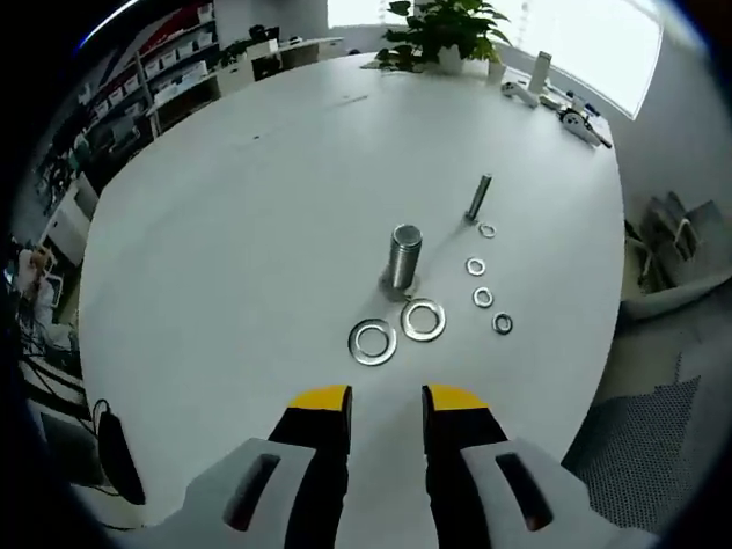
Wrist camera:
Query: Depth to the threaded stud located at (403, 257), please.
Result: 15 centimeters.
Query: need distance the thinner bolt located at (478, 198) to the threaded stud located at (403, 257)
Result: 12 centimeters.
Query: How far from the camera would you say the thinner bolt located at (478, 198) is?
Result: 21 centimeters.
Query: How far would I have to move to get from the point at (192, 312) to the white table located at (228, 227) in a straight line?
Result: 11 centimeters.
Query: I'm trying to tell which is farther from the camera, the point at (364, 109) or the white table located at (228, 227).
Result: The point at (364, 109).
Query: What's the camera's distance to the point at (470, 79)?
Result: 59 centimeters.
